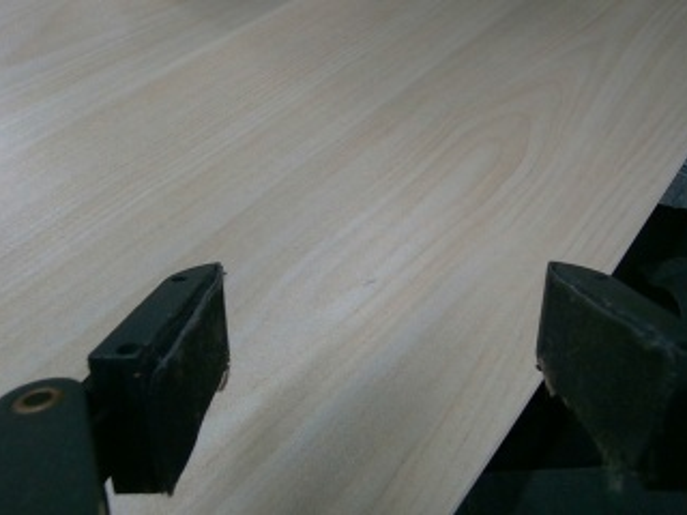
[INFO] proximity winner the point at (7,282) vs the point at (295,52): point at (7,282)
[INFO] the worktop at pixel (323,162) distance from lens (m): 0.18
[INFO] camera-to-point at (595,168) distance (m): 0.19
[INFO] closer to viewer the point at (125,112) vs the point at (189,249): point at (189,249)
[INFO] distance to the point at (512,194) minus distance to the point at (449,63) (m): -0.04
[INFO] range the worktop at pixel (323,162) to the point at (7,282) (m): 0.11
